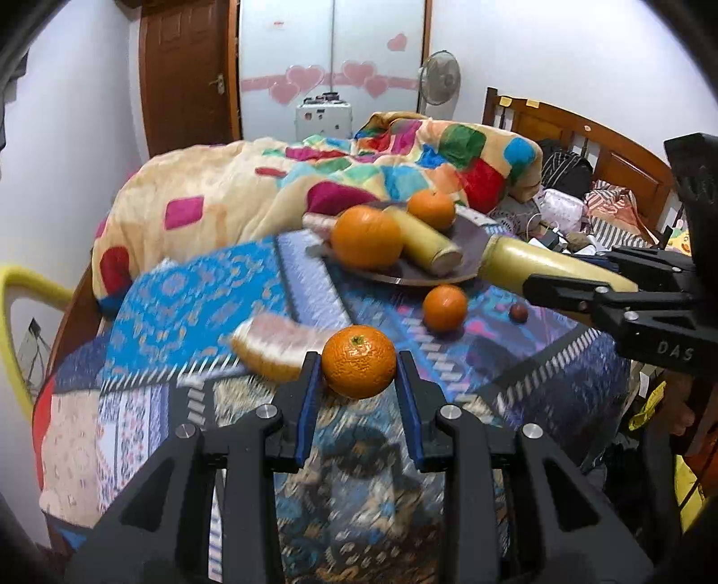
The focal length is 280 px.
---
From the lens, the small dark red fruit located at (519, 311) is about 222 millimetres away.
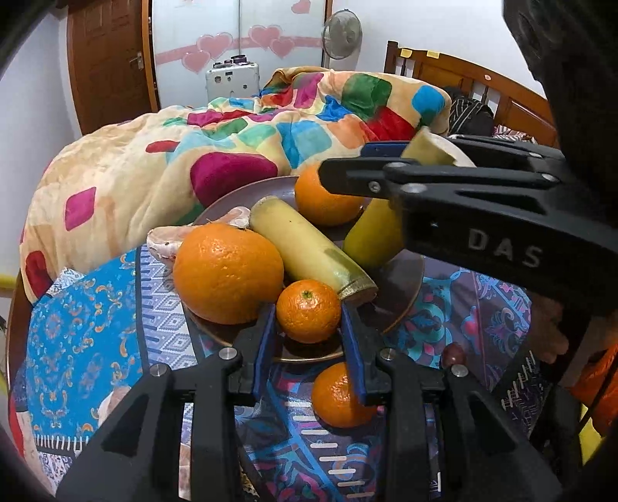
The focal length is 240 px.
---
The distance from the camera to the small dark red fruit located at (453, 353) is 124 millimetres.
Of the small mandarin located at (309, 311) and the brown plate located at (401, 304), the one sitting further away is the brown plate.
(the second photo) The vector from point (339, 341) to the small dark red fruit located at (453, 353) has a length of 79 millimetres.
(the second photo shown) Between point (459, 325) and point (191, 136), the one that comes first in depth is point (459, 325).
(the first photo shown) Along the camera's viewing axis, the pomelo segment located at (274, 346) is 168 millimetres out.
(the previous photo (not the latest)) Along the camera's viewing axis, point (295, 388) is 92 millimetres out.
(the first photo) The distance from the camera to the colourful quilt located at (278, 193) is 500 millimetres.
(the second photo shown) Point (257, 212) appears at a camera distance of 182 millimetres.
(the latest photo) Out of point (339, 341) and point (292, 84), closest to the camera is point (339, 341).
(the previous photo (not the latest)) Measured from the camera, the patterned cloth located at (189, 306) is 239 millimetres away.
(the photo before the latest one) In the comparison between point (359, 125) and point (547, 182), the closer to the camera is point (547, 182).
